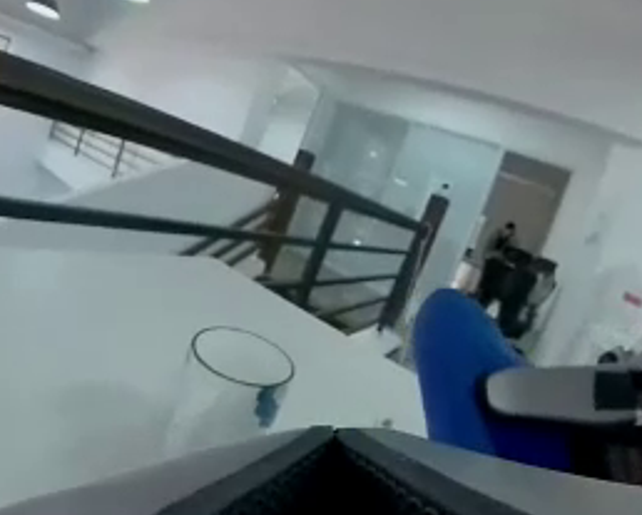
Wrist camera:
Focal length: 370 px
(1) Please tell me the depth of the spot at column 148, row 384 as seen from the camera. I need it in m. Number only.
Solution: 0.34
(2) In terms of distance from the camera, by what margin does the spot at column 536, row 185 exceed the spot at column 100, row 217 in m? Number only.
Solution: 3.78
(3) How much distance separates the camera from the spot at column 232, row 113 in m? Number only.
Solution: 4.40
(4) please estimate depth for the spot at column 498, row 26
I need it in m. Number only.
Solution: 2.69
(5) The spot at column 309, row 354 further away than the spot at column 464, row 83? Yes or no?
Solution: No
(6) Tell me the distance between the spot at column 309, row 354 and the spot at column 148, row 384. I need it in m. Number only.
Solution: 0.26
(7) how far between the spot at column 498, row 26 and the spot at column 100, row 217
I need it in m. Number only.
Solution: 3.36
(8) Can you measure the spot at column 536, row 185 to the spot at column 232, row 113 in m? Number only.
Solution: 4.00
